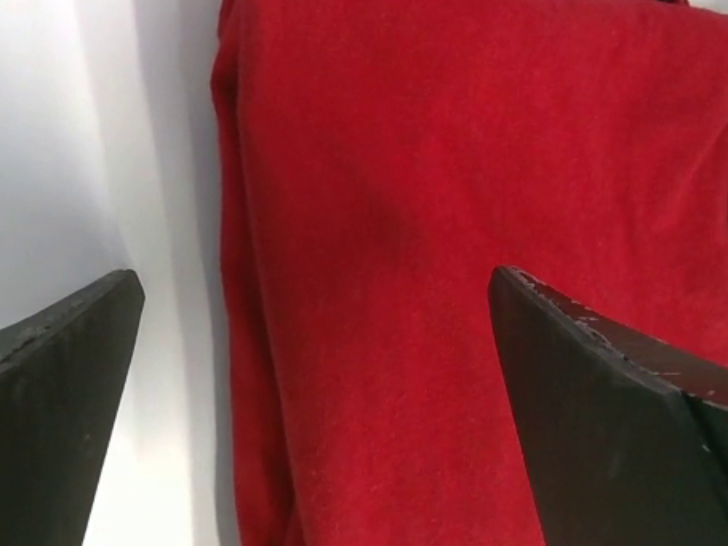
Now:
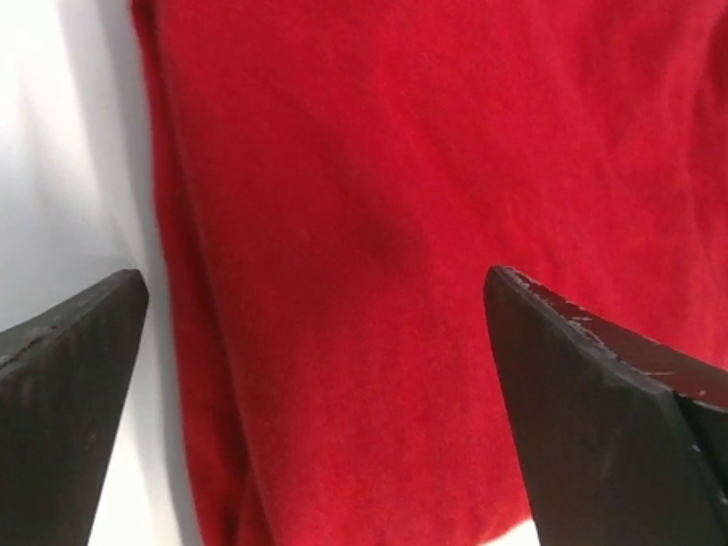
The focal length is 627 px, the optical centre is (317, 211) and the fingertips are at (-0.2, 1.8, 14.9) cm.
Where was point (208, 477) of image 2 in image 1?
[255, 513]
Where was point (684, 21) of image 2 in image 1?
[722, 85]
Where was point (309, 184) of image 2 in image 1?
[364, 253]
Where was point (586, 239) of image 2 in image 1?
[614, 295]
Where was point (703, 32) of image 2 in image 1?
out of view
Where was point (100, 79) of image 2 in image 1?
[177, 144]
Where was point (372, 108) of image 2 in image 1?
[425, 178]
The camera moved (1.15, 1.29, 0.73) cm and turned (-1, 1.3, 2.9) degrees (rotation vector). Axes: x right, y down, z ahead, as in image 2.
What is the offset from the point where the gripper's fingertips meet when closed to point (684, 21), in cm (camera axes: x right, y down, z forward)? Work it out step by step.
Same point in image 1: (722, 85)
Lens distortion: small
Corrected for the turn = (722, 85) rotated by (1, -1.3, -2.9) degrees = (697, 56)
Parallax in y = 56 - 21 = 35 px
Pixels from centre = 56 - 211 = -155 px
Depth = (focal length * move down - pixels from centre * move ahead) / parallax = (627 * 1.29 - (-155) * 0.73) / 35 = (808.83 - (-113.15)) / 35 = 921.98 / 35 = 26.3 cm
Right of the camera ≈ 15.6 cm
Down from the camera ≈ -8.1 cm
From the fingertips = (right, down, depth) - fingertips = (15.6, -8.1, 26.3) - (-0.2, 1.8, 14.9) = (15.8, -9.9, 11.4) cm
Between the fingers? no
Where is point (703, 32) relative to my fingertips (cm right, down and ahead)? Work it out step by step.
Same point in image 1: out of view, so can't triangulate
Depth by eye ≈ 27.1 cm
Right of the camera ≈ 16.9 cm
Down from the camera ≈ -7.8 cm
From the fingertips = (right, down, depth) - fingertips = (16.9, -7.8, 27.1) - (-0.2, 1.8, 14.9) = (17.1, -9.6, 12.2) cm
Between the fingers? no
